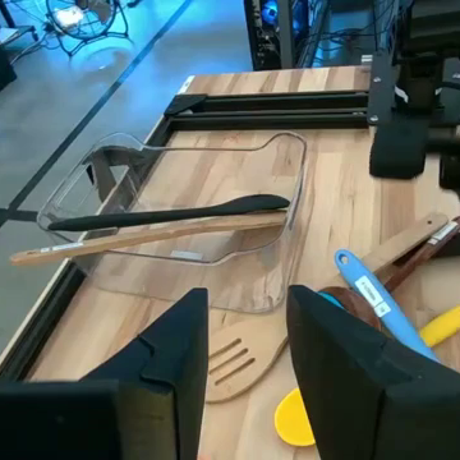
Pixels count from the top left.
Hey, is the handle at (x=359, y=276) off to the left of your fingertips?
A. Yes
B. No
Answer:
B
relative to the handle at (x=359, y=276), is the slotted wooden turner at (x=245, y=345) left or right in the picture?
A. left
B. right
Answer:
A
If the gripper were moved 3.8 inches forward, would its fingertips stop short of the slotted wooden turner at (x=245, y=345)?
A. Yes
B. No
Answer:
A
